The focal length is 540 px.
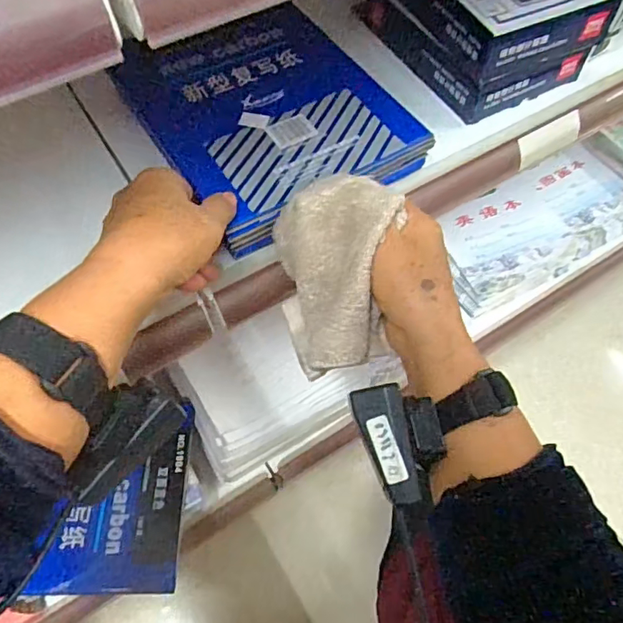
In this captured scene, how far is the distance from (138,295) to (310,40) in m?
0.348

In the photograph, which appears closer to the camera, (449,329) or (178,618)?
(449,329)

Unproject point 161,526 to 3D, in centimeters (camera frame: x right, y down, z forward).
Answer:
(-15.2, 21.8, 54.2)

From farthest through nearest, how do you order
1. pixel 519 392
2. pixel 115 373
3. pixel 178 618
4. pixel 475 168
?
pixel 519 392 → pixel 178 618 → pixel 475 168 → pixel 115 373

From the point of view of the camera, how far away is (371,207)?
34.9cm

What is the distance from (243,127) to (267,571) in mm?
612

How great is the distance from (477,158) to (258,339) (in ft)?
1.002

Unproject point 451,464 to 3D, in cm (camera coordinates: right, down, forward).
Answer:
(8.2, 9.0, 31.4)

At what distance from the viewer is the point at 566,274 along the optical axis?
2.593ft

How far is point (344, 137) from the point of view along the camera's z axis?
43.3cm

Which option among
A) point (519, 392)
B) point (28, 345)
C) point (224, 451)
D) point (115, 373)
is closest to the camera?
point (28, 345)

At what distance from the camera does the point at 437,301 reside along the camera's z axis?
1.070 ft

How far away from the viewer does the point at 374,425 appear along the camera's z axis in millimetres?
310

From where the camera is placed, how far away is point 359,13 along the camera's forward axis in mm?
583

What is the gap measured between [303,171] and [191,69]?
16.2cm

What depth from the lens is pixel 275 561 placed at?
0.766 metres

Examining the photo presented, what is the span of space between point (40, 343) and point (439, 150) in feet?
1.249

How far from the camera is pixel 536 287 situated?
0.783 meters

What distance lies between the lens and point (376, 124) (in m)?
0.440

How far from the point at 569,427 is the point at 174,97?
2.473ft

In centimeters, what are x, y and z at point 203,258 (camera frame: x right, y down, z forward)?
(-6.6, -3.3, 33.0)

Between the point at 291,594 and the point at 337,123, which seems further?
the point at 291,594
